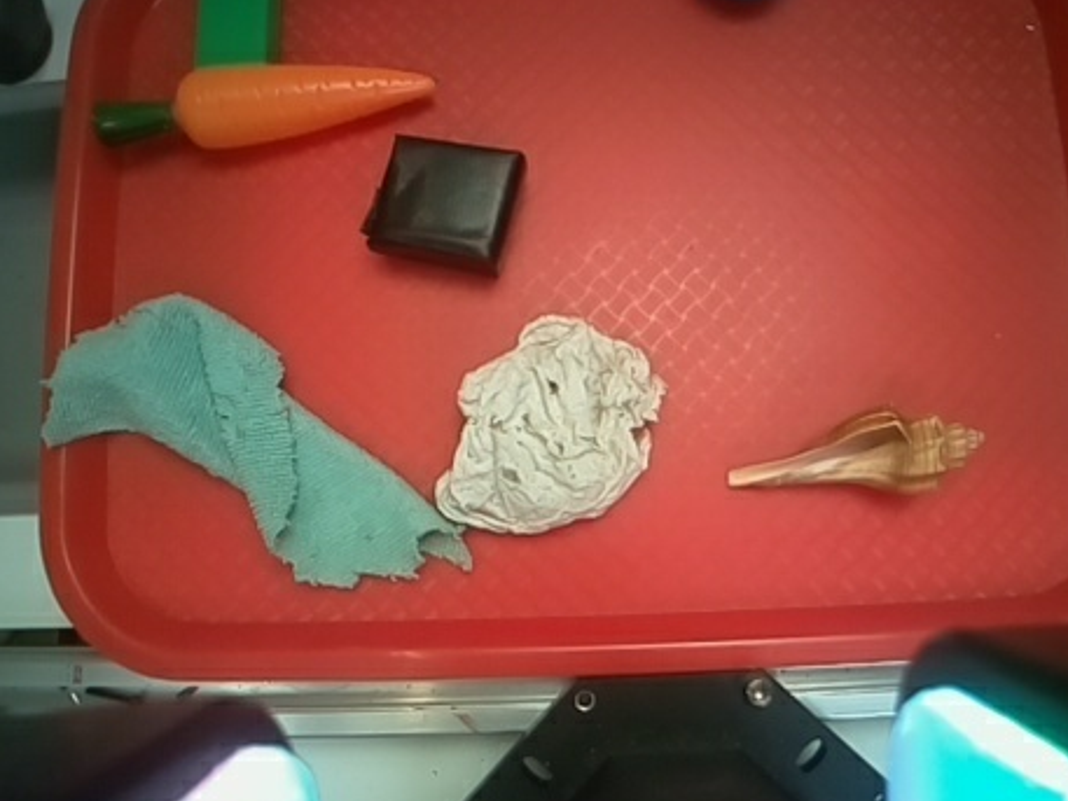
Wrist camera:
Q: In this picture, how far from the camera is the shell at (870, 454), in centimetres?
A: I'd say 26.8 cm.
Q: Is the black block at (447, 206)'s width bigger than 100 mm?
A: no
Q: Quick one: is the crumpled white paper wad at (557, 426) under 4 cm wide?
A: no
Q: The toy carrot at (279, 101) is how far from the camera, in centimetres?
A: It's about 28.5 cm away.
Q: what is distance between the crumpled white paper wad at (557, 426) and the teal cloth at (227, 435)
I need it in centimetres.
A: 12.5 cm
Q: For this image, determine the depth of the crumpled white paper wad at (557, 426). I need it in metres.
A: That's 0.266 m.
